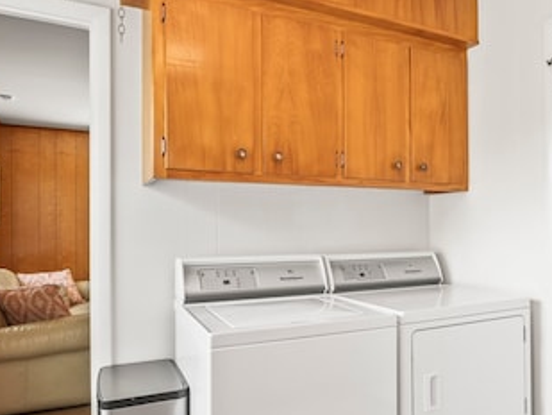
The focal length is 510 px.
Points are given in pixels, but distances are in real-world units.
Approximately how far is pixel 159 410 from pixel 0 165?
561cm

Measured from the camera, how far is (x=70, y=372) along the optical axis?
3.62 m

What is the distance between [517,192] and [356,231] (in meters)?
0.81

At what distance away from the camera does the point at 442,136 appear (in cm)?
249

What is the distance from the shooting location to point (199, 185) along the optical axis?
7.64ft

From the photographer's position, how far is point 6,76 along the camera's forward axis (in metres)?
4.55

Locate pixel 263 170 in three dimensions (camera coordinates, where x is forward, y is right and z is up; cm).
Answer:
(213, -4, 15)

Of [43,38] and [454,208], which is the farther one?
[43,38]

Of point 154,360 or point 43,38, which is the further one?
point 43,38

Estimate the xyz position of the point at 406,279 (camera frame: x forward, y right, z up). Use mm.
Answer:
(2515, 665, -365)

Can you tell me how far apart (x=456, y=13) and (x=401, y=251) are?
1.23 meters

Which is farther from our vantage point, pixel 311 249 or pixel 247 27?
pixel 311 249

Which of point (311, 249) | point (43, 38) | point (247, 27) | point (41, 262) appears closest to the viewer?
point (247, 27)

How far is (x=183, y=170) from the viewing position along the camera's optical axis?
79.4 inches

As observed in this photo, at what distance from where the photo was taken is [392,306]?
1.93 m

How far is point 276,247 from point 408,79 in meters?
1.02

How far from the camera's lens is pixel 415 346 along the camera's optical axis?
5.87ft

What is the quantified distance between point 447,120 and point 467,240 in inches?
24.2

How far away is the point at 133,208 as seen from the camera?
7.30ft

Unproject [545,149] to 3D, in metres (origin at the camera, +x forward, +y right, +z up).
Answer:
(2.06, 1.16, 0.25)

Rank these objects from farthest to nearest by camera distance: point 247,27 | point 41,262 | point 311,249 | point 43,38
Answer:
point 41,262, point 43,38, point 311,249, point 247,27

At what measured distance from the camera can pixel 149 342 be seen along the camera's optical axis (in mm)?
2210

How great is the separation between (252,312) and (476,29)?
1.76m
